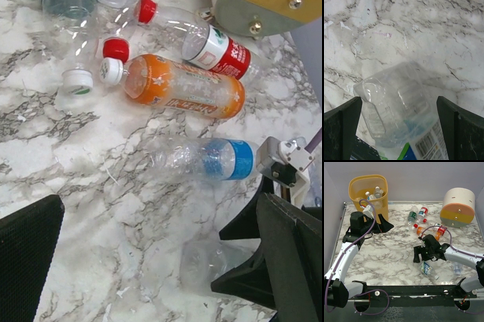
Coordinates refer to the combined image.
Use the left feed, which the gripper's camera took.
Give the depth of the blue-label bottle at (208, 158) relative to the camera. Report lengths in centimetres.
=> around 50.3 centimetres
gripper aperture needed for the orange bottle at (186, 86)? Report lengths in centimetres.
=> around 5.7 centimetres
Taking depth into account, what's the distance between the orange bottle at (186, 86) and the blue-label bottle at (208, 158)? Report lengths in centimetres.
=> around 11.5 centimetres
